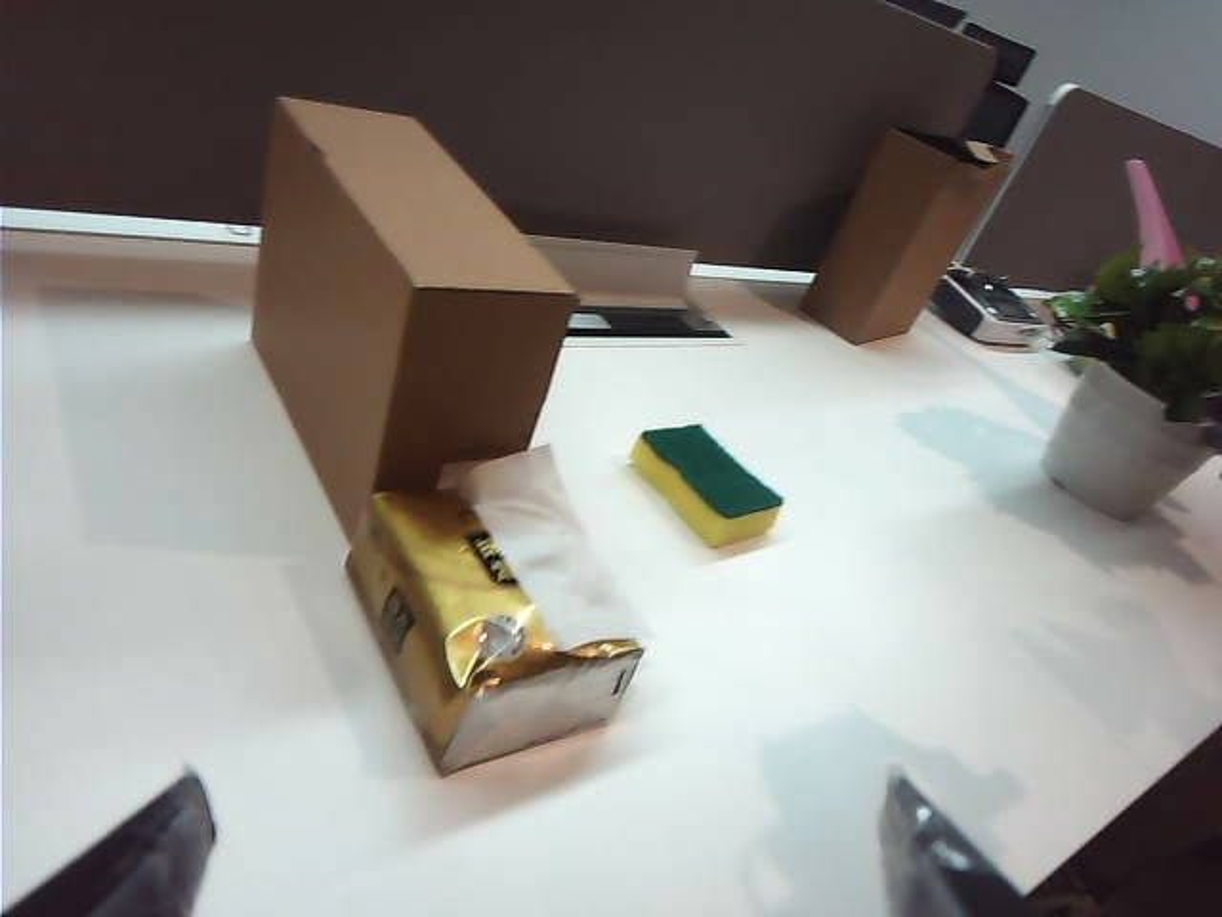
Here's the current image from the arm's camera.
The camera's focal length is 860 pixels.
Prompt: Photographed from the same distance, which would take up fewer pixels in the image, the box at (413, 316) or the sponge?
(1) the box (2) the sponge
Response: (2) the sponge

Prompt: Suppose an object were set at the exact midpoint of the sponge and the tissue pack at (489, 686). Would it show up right of the sponge in the image?
(1) yes (2) no
Response: (2) no

Prompt: Suppose the box at (413, 316) gets the label 'larger item' and the sponge gets 'smaller item'. Is that labeling mistaken?
(1) no (2) yes
Response: (1) no

Prompt: Moving from the sponge to the tissue pack, does the horizontal pixel coordinate increase?
(1) no (2) yes
Response: (1) no

Prompt: Would it be wrong to say the potted plant is in the right half of the picture?
(1) yes (2) no
Response: (2) no

Prompt: If you slide a sheet of paper up over the printed photo from its bottom edge, which of the tissue pack or the sponge gets hidden first?
(1) the sponge (2) the tissue pack
Response: (2) the tissue pack

